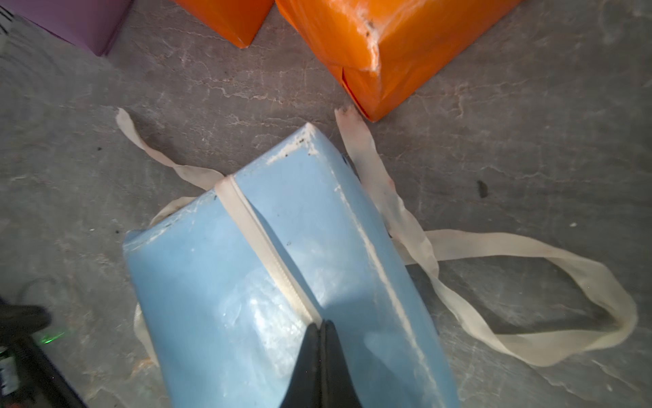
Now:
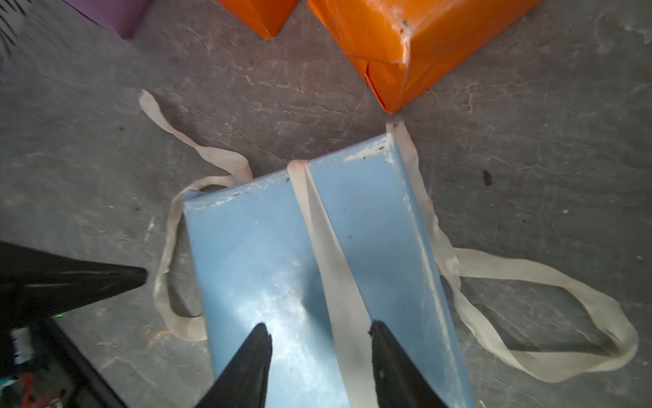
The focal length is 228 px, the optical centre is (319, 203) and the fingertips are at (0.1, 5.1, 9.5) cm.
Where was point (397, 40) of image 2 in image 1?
[363, 44]
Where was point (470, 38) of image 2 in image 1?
[454, 35]
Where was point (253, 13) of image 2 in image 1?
[222, 21]
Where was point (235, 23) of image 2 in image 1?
[208, 33]
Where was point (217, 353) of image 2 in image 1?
[173, 395]
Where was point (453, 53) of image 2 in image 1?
[435, 53]
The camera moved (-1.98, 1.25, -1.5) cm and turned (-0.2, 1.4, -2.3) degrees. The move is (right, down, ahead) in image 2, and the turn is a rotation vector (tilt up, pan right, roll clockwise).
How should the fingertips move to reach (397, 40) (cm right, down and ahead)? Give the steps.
Match in image 1: (363, 44)
Lens distortion: small
With the camera's turn undone = (363, 44) rotated by (0.2, -1.4, 2.3) degrees = (364, 45)
Disparity in x = 364 − 397 = -33 px
Pixels from centre = 364 − 319 = 45 px
Depth = (focal length × move right − pixels from centre × move ahead) ÷ disparity = (228 × (-1.98) − 45 × (-1.5)) ÷ (-33) = (-451.44 − (-67.5)) ÷ (-33) = -383.94 ÷ (-33) = 11.6 cm
Right of the camera ≈ 4.0 cm
Down from the camera ≈ -7.7 cm
Offset = (right, down, depth) − fingertips = (4.0, -7.7, 11.6) − (0.1, 5.1, 9.5) = (3.9, -12.8, 2.1) cm
If I closed now, would that point be between the fingertips? no
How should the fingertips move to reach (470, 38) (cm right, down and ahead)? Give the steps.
Match in image 1: (454, 35)
Lens distortion: small
With the camera's turn undone = (454, 35) rotated by (0.2, -1.4, 2.3) degrees = (453, 42)
Disparity in x = 453 − 470 = -17 px
Pixels from centre = 453 − 319 = 134 px
Depth = (focal length × move right − pixels from centre × move ahead) ÷ disparity = (228 × (-1.98) − 134 × (-1.5)) ÷ (-17) = (-451.44 − (-201)) ÷ (-17) = -250.44 ÷ (-17) = 14.7 cm
Right of the camera ≈ 9.8 cm
Down from the camera ≈ -9.9 cm
Offset = (right, down, depth) − fingertips = (9.8, -9.9, 14.7) − (0.1, 5.1, 9.5) = (9.7, -15.0, 5.2) cm
If I closed now, would that point be between the fingertips? no
